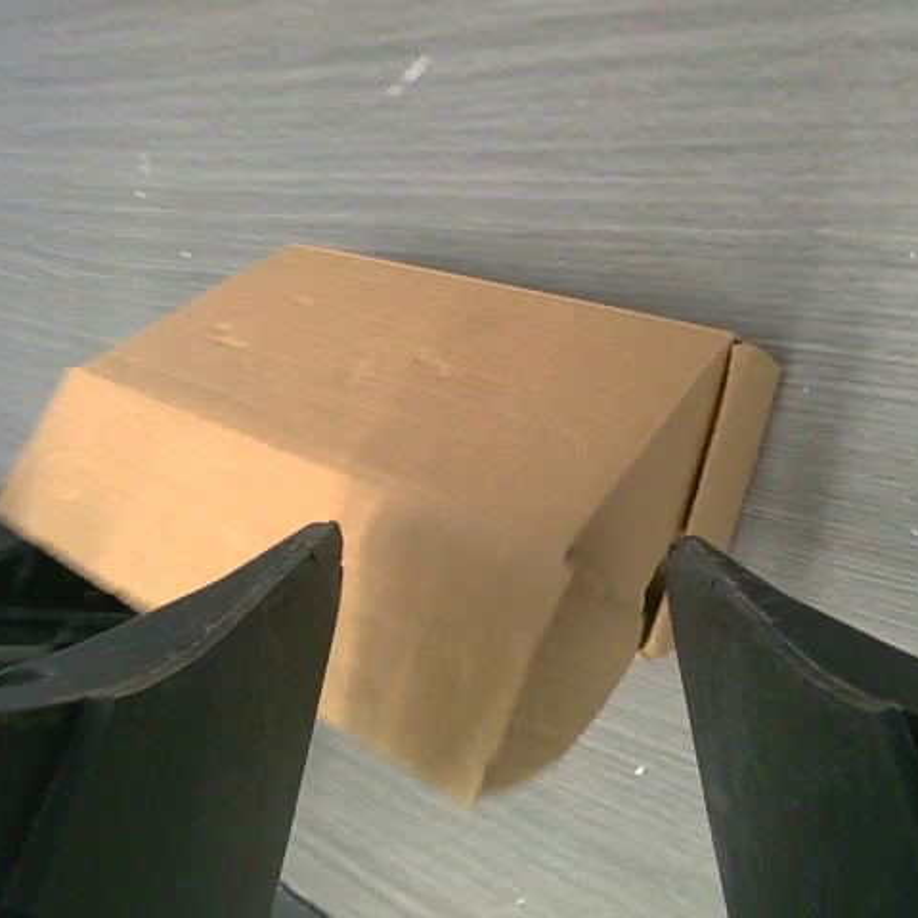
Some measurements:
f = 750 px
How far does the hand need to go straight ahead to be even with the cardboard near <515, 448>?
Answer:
about 1.1 in
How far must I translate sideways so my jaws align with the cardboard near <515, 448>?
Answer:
right 0.1 in
